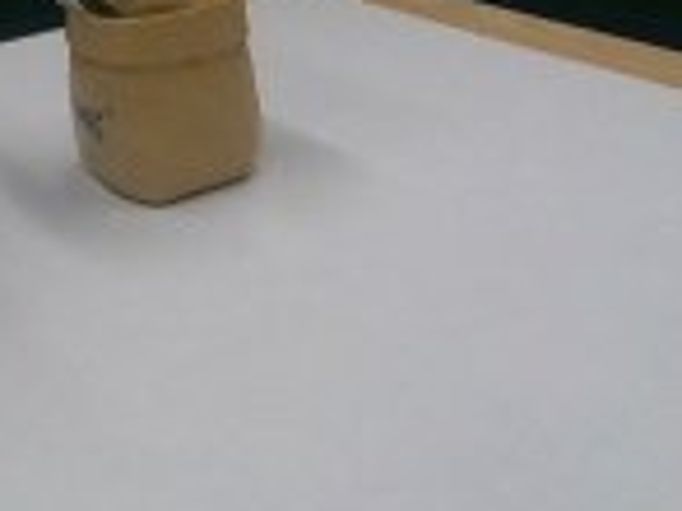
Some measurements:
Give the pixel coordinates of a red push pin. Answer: I'd need a view that shows the red push pin, and this one doesn't.
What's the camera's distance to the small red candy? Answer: I can't answer that: there isn't a small red candy in the photo.
So is the pot further from the camera than 0.9 m, would you say? (Y/N) Answer: N.
